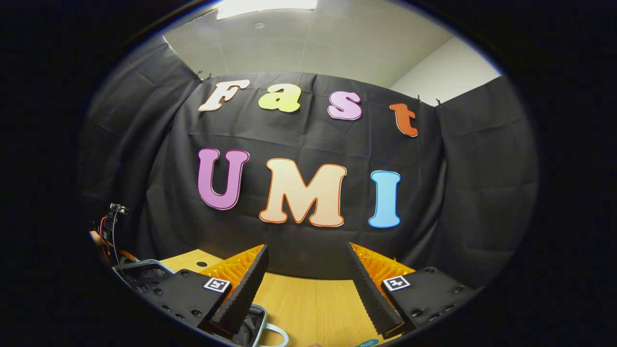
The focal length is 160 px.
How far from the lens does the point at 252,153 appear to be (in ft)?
2.19

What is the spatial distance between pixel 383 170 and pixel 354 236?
1.290ft

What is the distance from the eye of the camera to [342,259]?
2.014ft

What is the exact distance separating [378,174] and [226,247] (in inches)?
33.62

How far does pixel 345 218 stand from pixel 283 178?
0.34m

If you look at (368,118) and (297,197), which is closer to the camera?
(297,197)

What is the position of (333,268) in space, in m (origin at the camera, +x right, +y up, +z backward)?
(0.119, -0.487, -0.606)

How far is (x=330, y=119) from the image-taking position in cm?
77.1

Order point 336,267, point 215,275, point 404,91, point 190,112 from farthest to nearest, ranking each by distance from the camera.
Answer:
1. point 404,91
2. point 190,112
3. point 336,267
4. point 215,275

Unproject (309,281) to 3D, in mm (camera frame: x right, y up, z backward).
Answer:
(5, -581, -596)

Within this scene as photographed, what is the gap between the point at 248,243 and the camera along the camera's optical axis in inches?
23.92

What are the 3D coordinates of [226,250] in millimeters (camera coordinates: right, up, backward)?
(-402, -409, -599)

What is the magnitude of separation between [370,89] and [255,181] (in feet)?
3.22

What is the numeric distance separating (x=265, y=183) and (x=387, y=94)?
3.357ft

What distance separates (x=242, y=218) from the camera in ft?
2.02

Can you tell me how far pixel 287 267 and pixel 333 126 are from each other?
2.704 feet

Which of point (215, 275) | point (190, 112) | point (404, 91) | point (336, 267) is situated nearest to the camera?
point (215, 275)

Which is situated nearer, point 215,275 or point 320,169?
point 215,275

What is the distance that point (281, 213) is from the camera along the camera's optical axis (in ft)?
2.08

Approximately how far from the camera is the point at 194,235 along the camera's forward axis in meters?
0.59

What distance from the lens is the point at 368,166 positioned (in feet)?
2.35

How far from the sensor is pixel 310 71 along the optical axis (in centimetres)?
189.8

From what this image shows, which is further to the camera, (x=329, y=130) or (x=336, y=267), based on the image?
(x=329, y=130)
